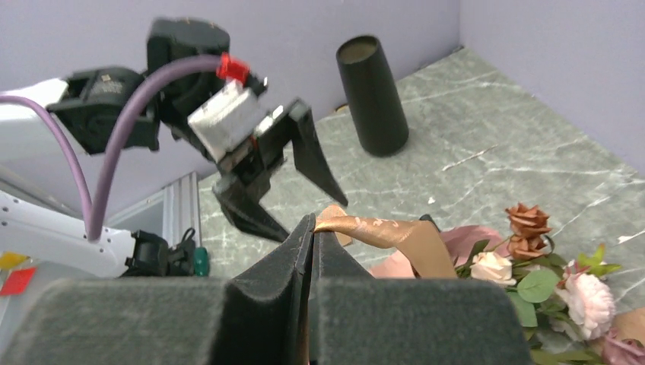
Q1. Please compute the straight-line distance between the point at (516, 38) and the point at (580, 149). I need it in cm.
A1. 22.9 centimeters.

Q2. which one is more distant the point at (172, 215) or the point at (516, 38)
A2. The point at (172, 215).

Q3. ok so the point at (488, 303) and the point at (560, 236), which one is further away from the camera in this shot
A3. The point at (560, 236).

Q4. Is distance camera to the point at (462, 139) smaller than 79 centimeters?
A4. Yes.

Q5. Calculate the distance from the point at (172, 215) to the point at (560, 236). I need it in cm.
A5. 73.4 centimeters.

Q6. How far back from the lens is the point at (580, 149), in cm?
A6. 52.0 centimeters.

Q7. For this image, determine the depth of the point at (523, 182). I need it in cm.
A7. 52.0 centimeters.

Q8. Please give distance of the point at (523, 182) from the point at (462, 139). I need it in cm.
A8. 13.3 centimeters.

